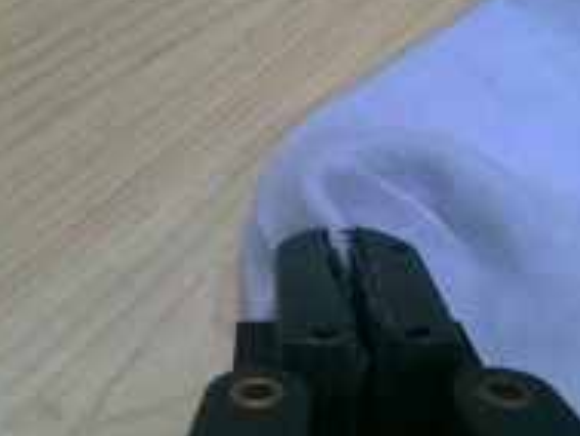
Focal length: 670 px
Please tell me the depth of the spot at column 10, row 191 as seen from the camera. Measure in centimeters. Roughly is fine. About 13 centimeters.
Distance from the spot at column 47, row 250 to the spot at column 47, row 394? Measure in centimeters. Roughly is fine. About 3 centimeters.
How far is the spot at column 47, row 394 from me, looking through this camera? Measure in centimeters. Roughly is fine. About 12 centimeters.
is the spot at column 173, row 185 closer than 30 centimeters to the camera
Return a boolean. True
